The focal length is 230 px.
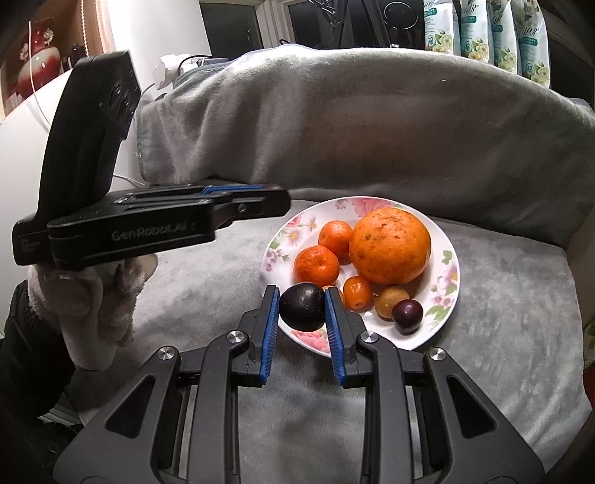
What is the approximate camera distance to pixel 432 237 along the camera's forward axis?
7.75 inches

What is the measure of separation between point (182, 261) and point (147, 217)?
22.3cm

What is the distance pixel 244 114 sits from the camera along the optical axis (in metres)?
0.27

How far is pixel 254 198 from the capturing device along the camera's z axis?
0.453 ft

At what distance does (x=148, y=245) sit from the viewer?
78 mm

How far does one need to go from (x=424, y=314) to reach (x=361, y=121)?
19.5 centimetres

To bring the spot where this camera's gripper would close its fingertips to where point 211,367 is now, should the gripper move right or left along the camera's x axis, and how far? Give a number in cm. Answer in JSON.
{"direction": "left", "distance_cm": 2.9}

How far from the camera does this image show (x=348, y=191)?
0.30 m

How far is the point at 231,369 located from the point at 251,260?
19.4cm

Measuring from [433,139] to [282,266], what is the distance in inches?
7.97

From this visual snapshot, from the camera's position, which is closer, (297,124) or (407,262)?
(407,262)

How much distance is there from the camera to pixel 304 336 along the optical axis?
15.3 centimetres

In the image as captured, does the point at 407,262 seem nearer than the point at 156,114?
Yes

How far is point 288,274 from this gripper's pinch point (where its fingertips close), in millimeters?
81

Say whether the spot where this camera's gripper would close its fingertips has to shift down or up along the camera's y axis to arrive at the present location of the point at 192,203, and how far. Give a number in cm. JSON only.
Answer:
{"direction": "up", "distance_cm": 4.9}

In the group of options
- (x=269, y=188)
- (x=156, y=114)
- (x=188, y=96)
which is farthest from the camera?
(x=156, y=114)

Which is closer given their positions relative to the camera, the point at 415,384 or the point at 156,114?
the point at 415,384

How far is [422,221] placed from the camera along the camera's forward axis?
210mm

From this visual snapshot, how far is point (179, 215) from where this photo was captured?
0.08 meters

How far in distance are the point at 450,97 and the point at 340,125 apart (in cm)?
12.5

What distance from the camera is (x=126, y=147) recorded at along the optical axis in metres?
0.40

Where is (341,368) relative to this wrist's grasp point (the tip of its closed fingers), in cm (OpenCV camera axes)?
(1.4, 0.9, -6.1)

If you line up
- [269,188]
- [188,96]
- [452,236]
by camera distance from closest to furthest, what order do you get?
[269,188]
[452,236]
[188,96]

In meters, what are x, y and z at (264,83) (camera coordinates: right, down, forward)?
(-0.042, -0.183, 0.233)

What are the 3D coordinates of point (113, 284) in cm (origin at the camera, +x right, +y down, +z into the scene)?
(-11.2, 3.0, 10.2)

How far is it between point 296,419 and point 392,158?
26.7 cm

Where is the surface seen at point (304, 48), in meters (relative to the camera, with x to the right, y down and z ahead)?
(0.007, -0.230, 0.214)
